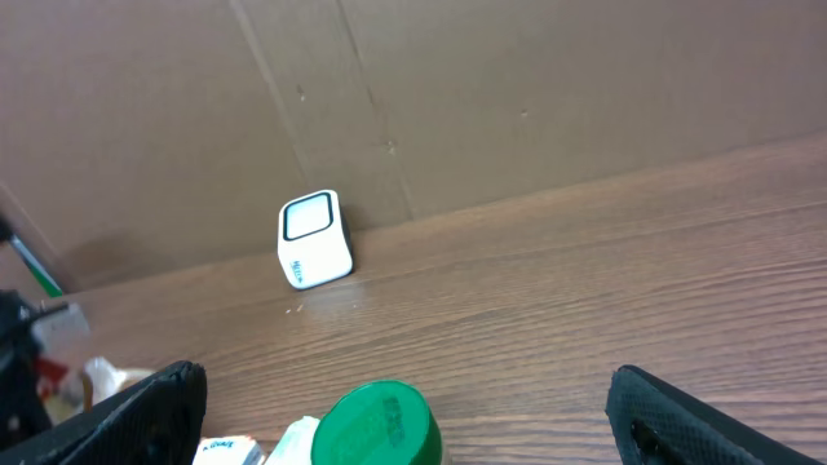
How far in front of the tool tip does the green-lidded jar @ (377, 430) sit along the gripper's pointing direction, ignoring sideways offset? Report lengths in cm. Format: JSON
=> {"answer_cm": 8.3}
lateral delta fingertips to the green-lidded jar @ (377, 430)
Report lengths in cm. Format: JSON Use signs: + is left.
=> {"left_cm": 1.7}
